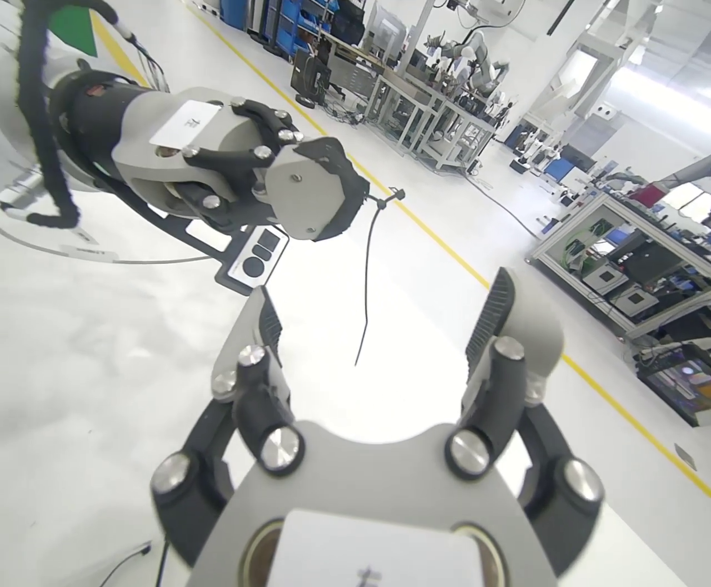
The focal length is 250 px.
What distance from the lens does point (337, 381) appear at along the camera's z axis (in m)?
0.309

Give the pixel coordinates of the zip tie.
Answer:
[367,266]

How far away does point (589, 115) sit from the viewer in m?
4.798

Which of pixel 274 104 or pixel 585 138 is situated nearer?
pixel 274 104

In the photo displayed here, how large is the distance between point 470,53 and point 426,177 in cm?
135.8

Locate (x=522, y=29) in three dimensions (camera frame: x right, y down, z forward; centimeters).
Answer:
(251.1, -421.5, 425.8)

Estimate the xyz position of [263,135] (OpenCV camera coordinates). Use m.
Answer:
(-0.067, -0.081, 0.144)

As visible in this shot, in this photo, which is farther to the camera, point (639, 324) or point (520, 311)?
point (639, 324)

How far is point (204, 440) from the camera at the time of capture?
69 mm

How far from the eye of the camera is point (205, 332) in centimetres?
27.9

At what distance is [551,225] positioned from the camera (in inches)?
146.45

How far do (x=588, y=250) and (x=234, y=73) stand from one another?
4.353 metres

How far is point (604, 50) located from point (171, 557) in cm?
711.3

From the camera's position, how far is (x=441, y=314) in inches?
63.56

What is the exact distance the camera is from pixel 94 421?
0.650 feet

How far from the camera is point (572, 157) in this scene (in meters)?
5.255

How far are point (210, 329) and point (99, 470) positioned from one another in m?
0.131

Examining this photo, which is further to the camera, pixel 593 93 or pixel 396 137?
pixel 593 93
